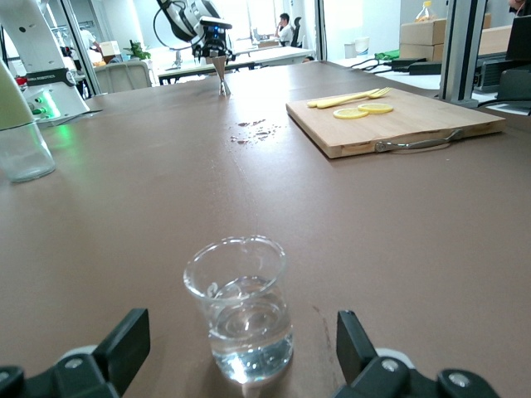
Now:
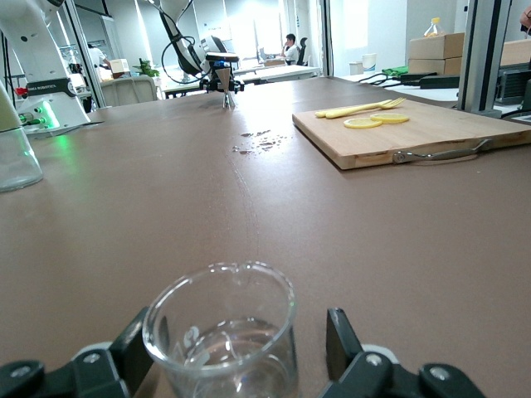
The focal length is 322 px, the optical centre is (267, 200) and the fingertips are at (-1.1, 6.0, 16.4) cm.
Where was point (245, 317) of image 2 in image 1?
[250, 276]
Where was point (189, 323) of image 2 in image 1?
[209, 283]
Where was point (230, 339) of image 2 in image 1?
[239, 294]
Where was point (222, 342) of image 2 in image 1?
[235, 296]
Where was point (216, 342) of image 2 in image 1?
[230, 295]
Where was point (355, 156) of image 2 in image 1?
[341, 146]
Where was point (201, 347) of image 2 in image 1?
[219, 298]
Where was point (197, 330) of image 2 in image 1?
[216, 285]
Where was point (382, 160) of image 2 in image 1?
[366, 149]
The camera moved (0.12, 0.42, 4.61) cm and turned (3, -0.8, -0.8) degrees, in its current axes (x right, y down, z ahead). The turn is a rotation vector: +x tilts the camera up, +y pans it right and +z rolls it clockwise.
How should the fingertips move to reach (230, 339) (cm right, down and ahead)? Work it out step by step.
Match in image 1: (239, 294)
Lens distortion: small
Corrected for the turn = (239, 294) rotated by (-3, 0.8, 0.8) degrees = (242, 312)
Shift in y = 312 - 339 = -27 px
Pixels from centre = 312 - 200 = 112 px
Depth = (focal length · move down - pixels from centre · move ahead) / shift = (322 · 0.42 - 112 · 4.61) / (-27) = (135.24 - 516.32) / (-27) = -381.08 / (-27) = 14.1 cm
Right of the camera = (x - centre x) · depth / focal length = (230 - 267) · 14.1 / 322 = -1.6 cm
Down from the camera = (y - centre y) · depth / focal length = (339 - 200) · 14.1 / 322 = 6.1 cm
From the fingertips = (right, down, depth) - fingertips = (-1.6, 6.1, 14.1) - (-1.1, 6.0, 16.4) = (-0.5, 0.1, -2.3) cm
Would closing now pinch that exact spot? yes
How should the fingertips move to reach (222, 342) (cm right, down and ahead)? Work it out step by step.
Match in image 1: (235, 296)
Lens distortion: small
Corrected for the turn = (235, 296) rotated by (-3, 0.8, 0.8) degrees = (238, 314)
Shift in y = 314 - 342 = -28 px
Pixels from centre = 314 - 200 = 114 px
Depth = (focal length · move down - pixels from centre · move ahead) / shift = (322 · 0.42 - 114 · 4.61) / (-28) = (135.24 - 525.54) / (-28) = -390.3 / (-28) = 13.9 cm
Right of the camera = (x - centre x) · depth / focal length = (222 - 267) · 13.9 / 322 = -1.9 cm
Down from the camera = (y - centre y) · depth / focal length = (342 - 200) · 13.9 / 322 = 6.1 cm
From the fingertips = (right, down, depth) - fingertips = (-1.9, 6.1, 13.9) - (-1.1, 6.0, 16.4) = (-0.8, 0.1, -2.5) cm
Would closing now pinch that exact spot? yes
